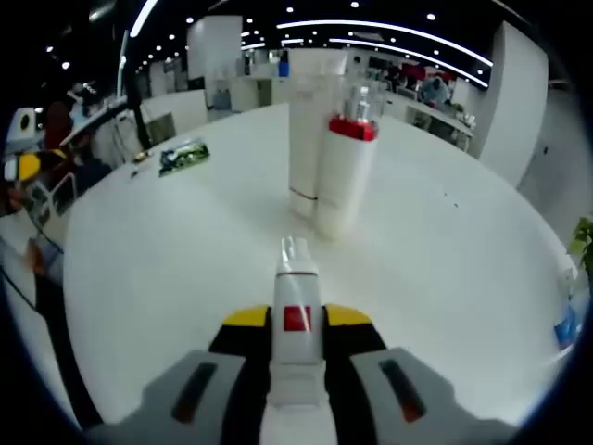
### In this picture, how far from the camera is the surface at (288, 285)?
approx. 0.104 m

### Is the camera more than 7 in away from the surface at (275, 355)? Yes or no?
no

